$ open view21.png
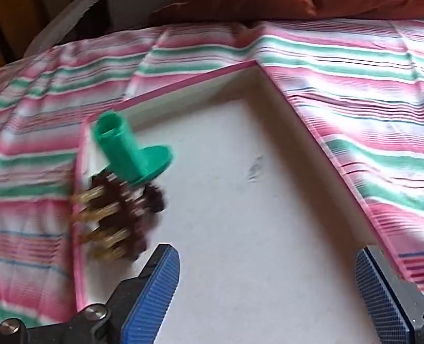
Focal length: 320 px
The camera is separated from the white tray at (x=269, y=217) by 22.4 centimetres.
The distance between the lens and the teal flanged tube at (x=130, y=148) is 24.6 centimetres.
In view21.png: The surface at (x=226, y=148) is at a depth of 27.4 centimetres.
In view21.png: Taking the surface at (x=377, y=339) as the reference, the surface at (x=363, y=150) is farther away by 8.8 centimetres.
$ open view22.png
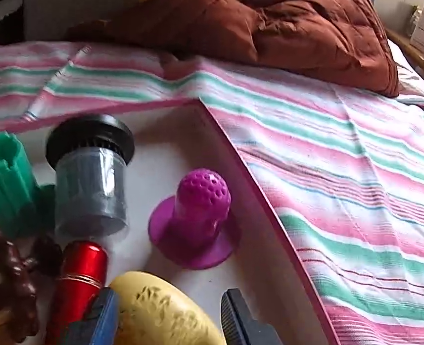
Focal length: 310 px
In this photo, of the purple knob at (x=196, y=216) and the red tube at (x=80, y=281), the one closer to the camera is the red tube.
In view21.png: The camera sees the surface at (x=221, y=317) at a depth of 18.6 centimetres.
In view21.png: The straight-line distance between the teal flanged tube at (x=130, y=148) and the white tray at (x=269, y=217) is 12.0 centimetres.
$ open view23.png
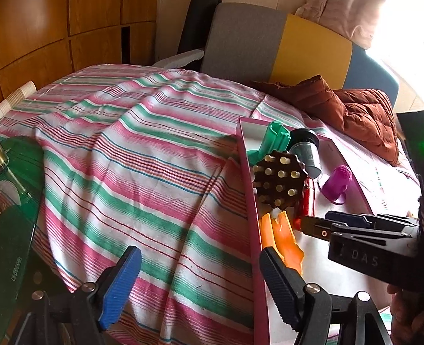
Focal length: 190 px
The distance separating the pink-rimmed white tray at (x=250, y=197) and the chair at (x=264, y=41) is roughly 96.2 centimetres.
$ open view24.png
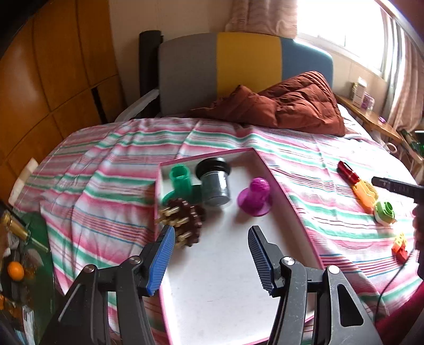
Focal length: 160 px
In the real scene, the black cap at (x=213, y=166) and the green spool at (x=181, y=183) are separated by 5.5 centimetres, point to point.
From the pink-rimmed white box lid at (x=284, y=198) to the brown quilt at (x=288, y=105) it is 34.1 centimetres.
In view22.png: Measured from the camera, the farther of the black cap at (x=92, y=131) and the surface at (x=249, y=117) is the surface at (x=249, y=117).
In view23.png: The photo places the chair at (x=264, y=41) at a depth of 79.6 centimetres.
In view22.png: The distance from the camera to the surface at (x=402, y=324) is 17.3 centimetres.
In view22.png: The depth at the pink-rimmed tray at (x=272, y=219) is 17.6 centimetres.
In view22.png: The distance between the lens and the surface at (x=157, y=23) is 34.6 centimetres.
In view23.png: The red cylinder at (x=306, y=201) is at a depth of 19.7 centimetres.
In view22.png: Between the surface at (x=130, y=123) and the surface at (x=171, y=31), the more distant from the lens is the surface at (x=171, y=31).
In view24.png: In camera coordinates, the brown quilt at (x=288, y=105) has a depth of 40.9 centimetres.
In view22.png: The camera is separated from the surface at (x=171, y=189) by 21.2 centimetres.
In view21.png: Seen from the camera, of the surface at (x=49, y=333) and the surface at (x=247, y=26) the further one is the surface at (x=247, y=26).
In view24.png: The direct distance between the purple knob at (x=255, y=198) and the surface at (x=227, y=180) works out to 5.0 centimetres.
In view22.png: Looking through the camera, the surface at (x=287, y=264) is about 16.3 centimetres away.
